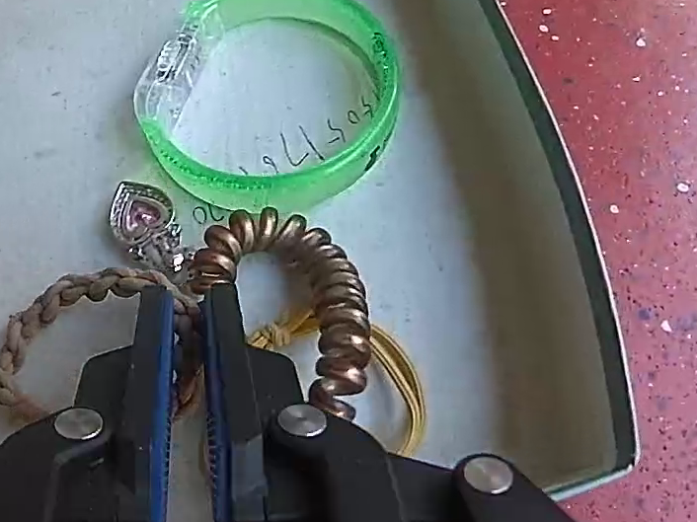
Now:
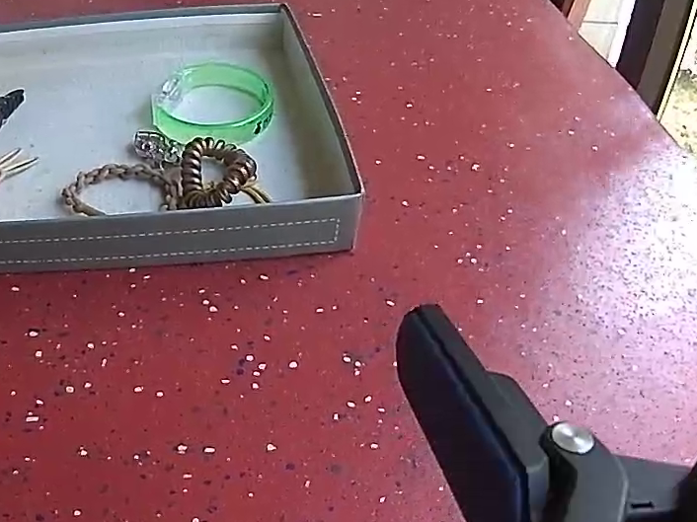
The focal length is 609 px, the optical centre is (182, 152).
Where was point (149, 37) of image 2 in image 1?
out of view
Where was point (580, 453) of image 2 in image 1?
on the gripper
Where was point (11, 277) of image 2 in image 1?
out of view
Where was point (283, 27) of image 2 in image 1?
out of view
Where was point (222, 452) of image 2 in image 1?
out of view
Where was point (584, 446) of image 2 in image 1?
on the gripper
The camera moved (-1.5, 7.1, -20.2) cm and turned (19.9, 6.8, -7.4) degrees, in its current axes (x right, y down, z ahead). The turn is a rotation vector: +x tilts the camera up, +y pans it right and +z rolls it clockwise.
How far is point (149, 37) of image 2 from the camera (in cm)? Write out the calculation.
Match in image 1: out of view, so can't triangulate
Depth by eye ≈ 43.5 cm
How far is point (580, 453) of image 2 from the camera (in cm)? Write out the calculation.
Match in image 1: it moves with the camera, so can't triangulate
Depth by eye ≈ 6.3 cm
